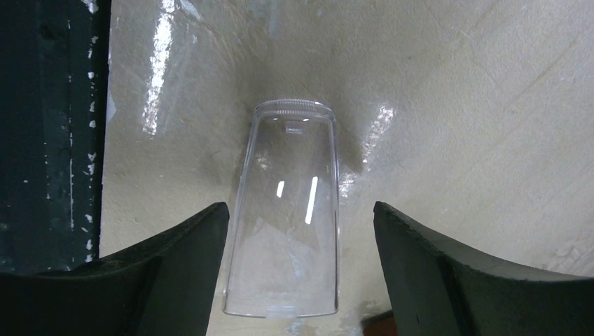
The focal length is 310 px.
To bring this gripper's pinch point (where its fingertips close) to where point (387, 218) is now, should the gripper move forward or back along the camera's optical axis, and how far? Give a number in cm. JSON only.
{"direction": "back", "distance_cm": 2.1}

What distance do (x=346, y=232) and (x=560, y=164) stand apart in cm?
12.7

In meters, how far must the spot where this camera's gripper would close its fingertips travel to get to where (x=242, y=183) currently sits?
0.039

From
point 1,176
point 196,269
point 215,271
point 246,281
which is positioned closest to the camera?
point 196,269

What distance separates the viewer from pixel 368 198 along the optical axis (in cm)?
17.4

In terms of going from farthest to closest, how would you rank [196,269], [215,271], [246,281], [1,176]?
[246,281] > [1,176] > [215,271] > [196,269]

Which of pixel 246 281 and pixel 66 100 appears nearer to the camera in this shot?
pixel 66 100

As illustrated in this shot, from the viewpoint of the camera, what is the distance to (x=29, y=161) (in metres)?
0.145

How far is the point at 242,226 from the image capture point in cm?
17.9

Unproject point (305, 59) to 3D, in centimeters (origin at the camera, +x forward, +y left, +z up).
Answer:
(13.2, -0.1, 4.9)

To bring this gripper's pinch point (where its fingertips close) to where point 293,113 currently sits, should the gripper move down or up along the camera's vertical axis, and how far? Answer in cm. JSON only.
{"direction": "up", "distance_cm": 5.4}

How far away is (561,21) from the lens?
130mm

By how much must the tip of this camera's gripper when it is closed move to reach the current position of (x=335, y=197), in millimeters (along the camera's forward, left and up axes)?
(24, -21, 12)

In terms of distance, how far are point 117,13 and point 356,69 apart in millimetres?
100

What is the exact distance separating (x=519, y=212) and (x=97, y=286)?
0.712 feet

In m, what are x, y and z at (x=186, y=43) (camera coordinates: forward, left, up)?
(0.125, 0.048, 0.054)

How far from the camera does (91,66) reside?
0.411ft

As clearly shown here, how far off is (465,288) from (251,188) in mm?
119

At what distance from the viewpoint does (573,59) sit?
0.139 m

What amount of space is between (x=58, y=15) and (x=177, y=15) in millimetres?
44

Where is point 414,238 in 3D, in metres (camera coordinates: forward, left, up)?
(0.097, -0.036, -0.021)

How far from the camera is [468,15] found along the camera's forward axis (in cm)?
12.7

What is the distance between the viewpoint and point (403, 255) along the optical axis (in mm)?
107

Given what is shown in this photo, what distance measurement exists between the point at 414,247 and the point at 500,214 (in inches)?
4.95

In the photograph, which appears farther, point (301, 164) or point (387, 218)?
point (301, 164)

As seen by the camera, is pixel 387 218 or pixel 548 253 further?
pixel 548 253

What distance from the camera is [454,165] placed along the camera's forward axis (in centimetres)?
16.6
